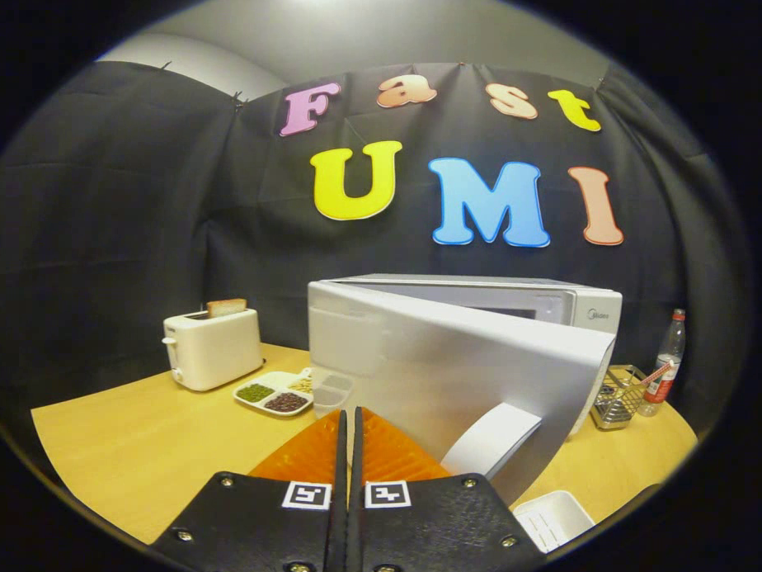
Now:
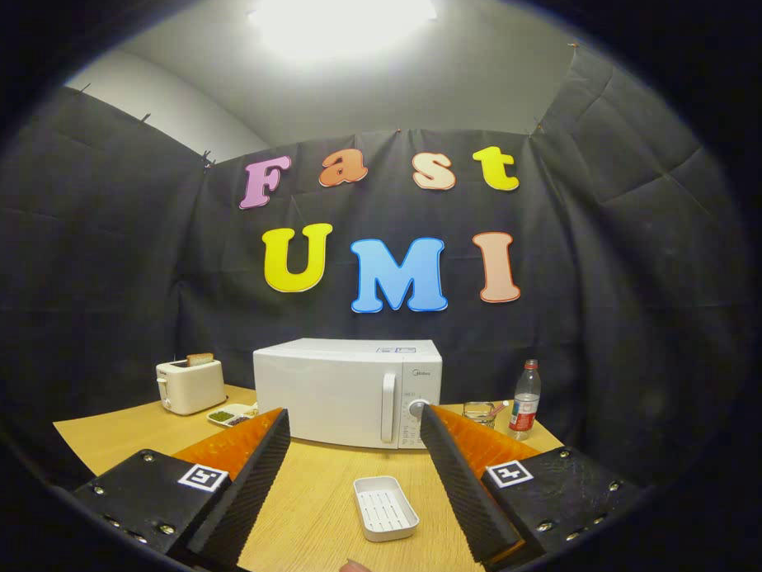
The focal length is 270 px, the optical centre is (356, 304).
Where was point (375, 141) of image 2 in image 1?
[437, 71]
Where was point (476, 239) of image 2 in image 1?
[572, 172]
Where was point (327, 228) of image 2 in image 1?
[395, 145]
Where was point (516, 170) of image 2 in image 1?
[594, 114]
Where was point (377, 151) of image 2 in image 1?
[442, 78]
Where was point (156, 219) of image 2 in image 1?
[179, 154]
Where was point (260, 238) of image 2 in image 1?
[307, 162]
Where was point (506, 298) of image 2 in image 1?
[611, 241]
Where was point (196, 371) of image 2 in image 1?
[219, 324]
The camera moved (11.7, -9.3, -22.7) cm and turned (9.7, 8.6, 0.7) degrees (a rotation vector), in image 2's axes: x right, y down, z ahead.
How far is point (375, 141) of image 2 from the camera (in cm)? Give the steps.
In image 1: (437, 71)
Lens distortion: too large to triangulate
Estimated depth ≈ 108.2 cm
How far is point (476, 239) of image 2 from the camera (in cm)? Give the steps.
In image 1: (572, 172)
Lens distortion: too large to triangulate
Estimated depth ≈ 91.6 cm
